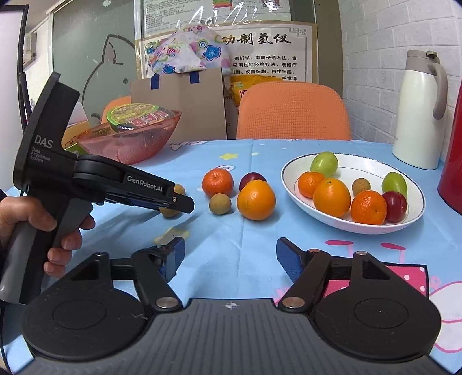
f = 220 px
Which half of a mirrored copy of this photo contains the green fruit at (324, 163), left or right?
left

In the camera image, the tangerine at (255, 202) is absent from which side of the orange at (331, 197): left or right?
right

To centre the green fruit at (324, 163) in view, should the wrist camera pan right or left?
right

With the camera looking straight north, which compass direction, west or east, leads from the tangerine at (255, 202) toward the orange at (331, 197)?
east

